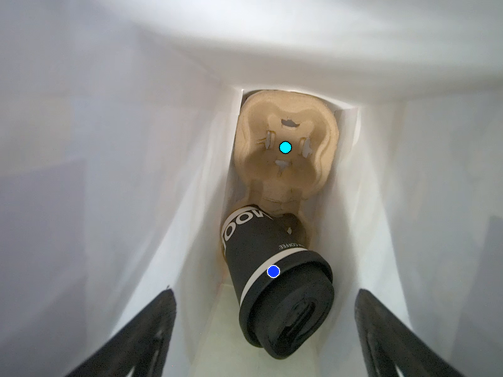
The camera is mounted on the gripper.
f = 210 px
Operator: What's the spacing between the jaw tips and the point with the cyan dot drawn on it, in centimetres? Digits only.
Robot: 19.3
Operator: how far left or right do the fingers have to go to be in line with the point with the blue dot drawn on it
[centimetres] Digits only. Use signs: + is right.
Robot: 0.8
